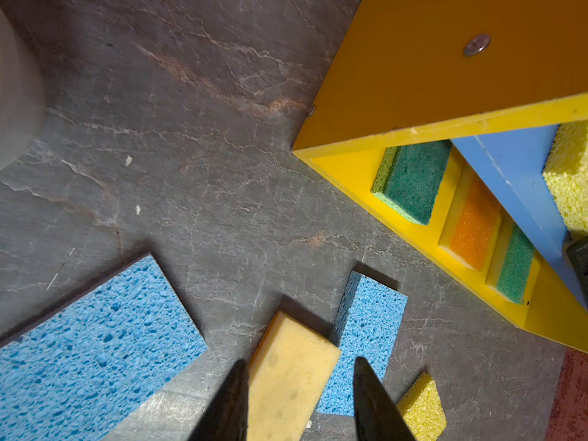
Operator: Distance of the spot at pixel (x=70, y=100) from the lens?
Robot: 6.5 in
Operator: Distance of the spot at pixel (x=551, y=237) from the lens?
Robot: 6.9 in
Operator: Distance of the spot at pixel (x=118, y=114) from the lens?
Robot: 7.0 in
Operator: Distance of the spot at pixel (x=189, y=382) from the lens?
Robot: 8.5 in
